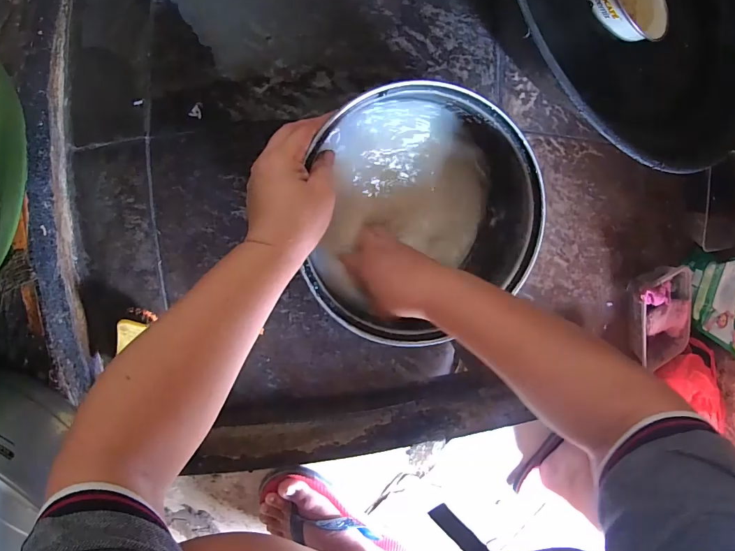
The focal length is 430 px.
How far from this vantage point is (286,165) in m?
0.306

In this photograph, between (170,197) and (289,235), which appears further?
(170,197)

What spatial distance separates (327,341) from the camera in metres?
0.526

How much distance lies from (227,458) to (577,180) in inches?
23.22

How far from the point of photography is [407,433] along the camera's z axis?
528mm

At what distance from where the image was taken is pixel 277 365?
0.518 metres

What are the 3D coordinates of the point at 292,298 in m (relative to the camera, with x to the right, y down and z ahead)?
(-0.088, 0.026, 0.500)

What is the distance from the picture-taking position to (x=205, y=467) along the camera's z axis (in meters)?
0.472

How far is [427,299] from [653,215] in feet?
1.538

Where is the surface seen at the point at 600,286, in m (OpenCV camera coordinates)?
(0.358, 0.011, 0.594)

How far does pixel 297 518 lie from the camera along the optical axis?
18.03 inches

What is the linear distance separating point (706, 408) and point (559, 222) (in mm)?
481

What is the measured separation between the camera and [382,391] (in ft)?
1.846

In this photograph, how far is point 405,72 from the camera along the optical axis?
44.6 cm

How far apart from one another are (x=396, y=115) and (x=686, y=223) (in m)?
0.540

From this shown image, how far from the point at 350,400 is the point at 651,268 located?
1.739 ft

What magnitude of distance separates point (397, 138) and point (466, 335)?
20.4cm

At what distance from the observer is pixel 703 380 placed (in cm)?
55.7

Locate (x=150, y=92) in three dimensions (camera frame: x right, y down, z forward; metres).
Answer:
(-0.237, -0.203, 0.395)
